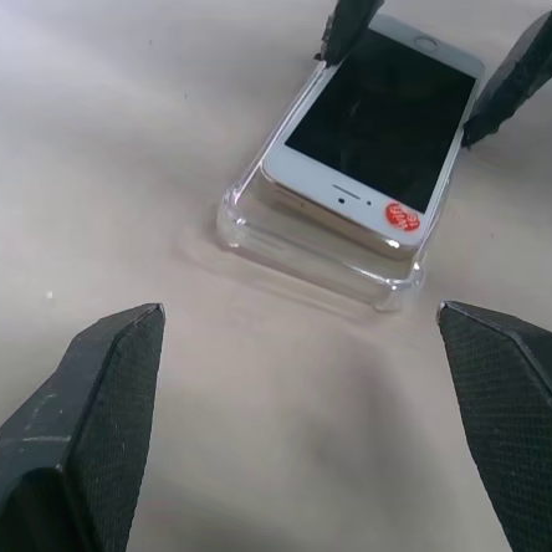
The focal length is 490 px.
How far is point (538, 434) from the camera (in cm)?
6.6
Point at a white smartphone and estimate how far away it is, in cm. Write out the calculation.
Location: (367, 148)
Endpoints: (308, 95), (453, 163)
Apparent size = sqrt((453 - 308)^2 + (163 - 95)^2) = 160 px
Physical size: about 5.5 cm
Distance from the camera = focal length * physical size / apparent size = 490 * 5.5 / 160 = 16.8 cm
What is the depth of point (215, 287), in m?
0.134
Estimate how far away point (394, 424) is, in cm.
11.5
